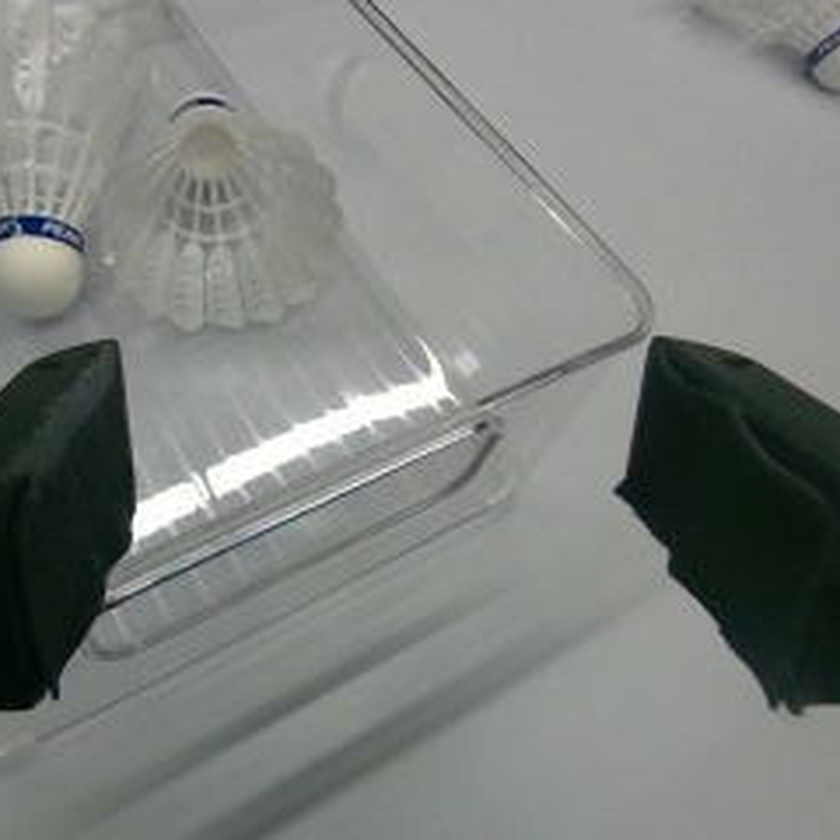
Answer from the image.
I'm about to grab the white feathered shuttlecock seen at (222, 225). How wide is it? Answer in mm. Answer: I'd say 66mm.
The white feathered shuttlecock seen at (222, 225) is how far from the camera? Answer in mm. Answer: Roughly 238mm.
